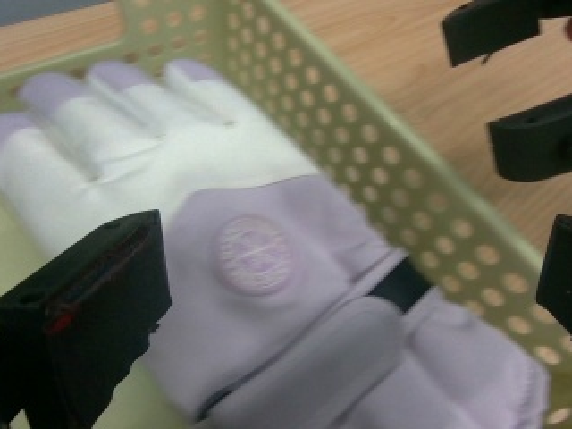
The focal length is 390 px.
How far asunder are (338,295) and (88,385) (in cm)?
9.3

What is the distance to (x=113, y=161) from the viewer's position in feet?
0.49

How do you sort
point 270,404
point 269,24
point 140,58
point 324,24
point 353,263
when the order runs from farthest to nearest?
point 324,24
point 140,58
point 269,24
point 353,263
point 270,404

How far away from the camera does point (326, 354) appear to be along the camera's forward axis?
0.423 feet

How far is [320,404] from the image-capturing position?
0.416ft

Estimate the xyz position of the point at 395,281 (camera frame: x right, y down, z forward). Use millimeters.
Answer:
(43, 26, 149)

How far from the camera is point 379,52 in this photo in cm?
32.0

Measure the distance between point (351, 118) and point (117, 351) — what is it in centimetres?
14.8

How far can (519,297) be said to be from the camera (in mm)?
148

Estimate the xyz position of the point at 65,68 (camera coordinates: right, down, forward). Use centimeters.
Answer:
(-11.9, -7.9, 21.9)

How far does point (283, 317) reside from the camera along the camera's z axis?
0.448 ft

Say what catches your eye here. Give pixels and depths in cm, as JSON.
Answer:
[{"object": "pale green perforated basket", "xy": [403, 152], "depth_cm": 16.8}]

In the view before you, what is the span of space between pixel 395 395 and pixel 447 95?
251 millimetres

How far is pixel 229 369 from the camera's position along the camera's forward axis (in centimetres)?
13.0

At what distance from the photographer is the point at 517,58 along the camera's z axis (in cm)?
33.7

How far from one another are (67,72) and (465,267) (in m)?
0.23

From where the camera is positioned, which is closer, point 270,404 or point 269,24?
point 270,404
